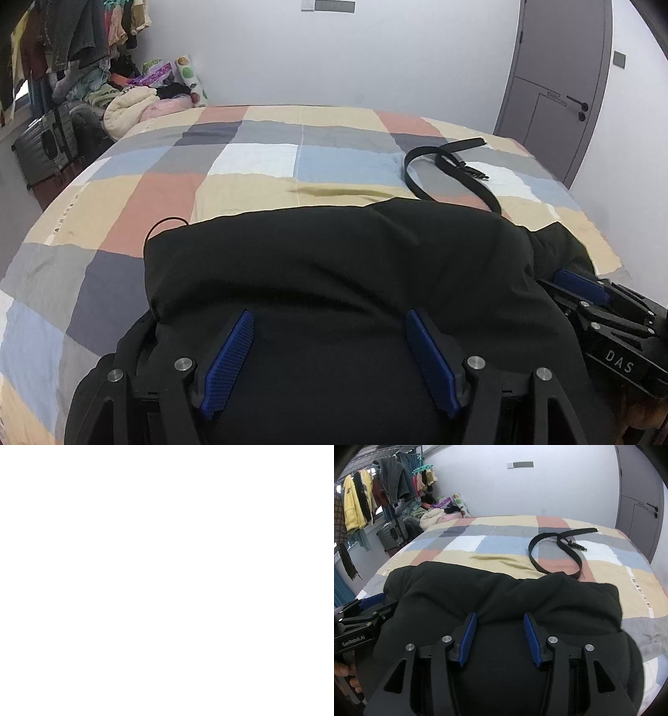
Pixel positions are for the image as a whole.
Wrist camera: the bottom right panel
Q1. Quick one: the surface at (551, 498) nearer the lens than the surface at (430, 575)? Return a boolean.
A1. false

Q2. The surface at (428, 499) is how far from the surface at (479, 602)? (in metres)
A2. 2.40 m

Q3. how far away is the surface at (515, 481) from the camera in this shot
(in metres)
A3. 1.30 m

